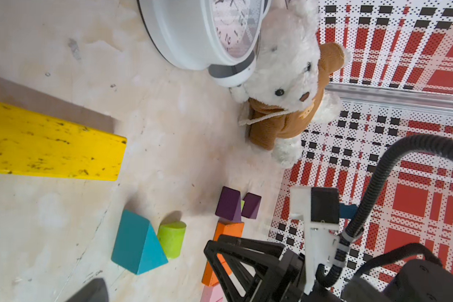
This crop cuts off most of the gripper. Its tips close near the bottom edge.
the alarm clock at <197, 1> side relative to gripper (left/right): left
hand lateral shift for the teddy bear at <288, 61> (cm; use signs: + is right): +7.3
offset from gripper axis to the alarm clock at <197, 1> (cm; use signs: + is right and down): (-1.7, -9.8)
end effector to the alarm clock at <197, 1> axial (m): 0.119
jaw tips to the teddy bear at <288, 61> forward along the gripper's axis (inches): 9.2
